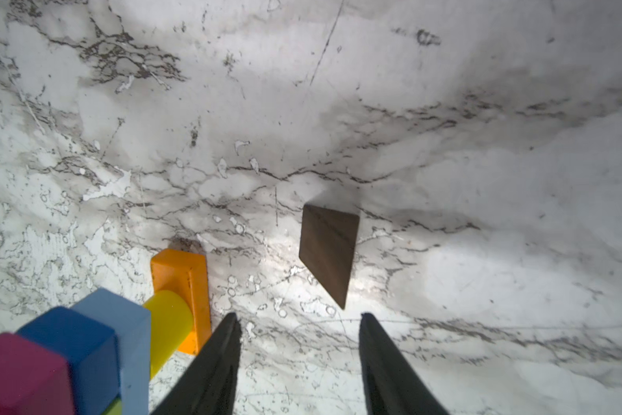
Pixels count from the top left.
(1) With the gripper camera fixed, should the red block seen at (8, 382) be shifted right or left to centre it horizontally?
Solution: right
(2) Should the small dark brown block seen at (328, 227) go down or up in the frame in order to reach the red block seen at (8, 382)?
Solution: down
(3) If the red block seen at (8, 382) is the reference, is the small dark brown block seen at (328, 227) farther from the camera or closer?
Solution: farther
(4) Say right or left: where is the small dark brown block seen at (328, 227) relative to the gripper jaws in the photo?
Solution: right
